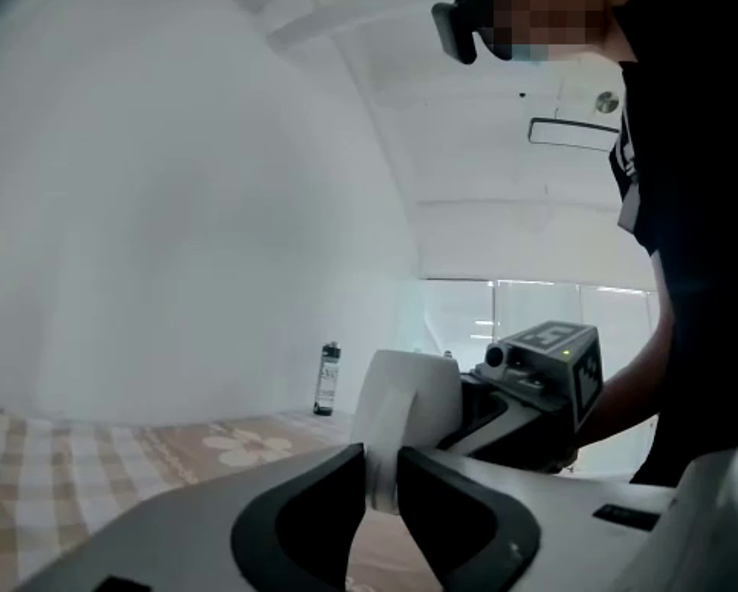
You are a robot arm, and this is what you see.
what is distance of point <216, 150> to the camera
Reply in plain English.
Point <216, 150> sits about 47.3 centimetres away.

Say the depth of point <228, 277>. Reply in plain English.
Maybe 53.1 centimetres.

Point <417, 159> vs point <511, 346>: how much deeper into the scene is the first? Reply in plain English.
Estimated 206.4 centimetres.

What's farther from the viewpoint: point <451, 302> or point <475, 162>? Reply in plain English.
My answer is point <451, 302>.

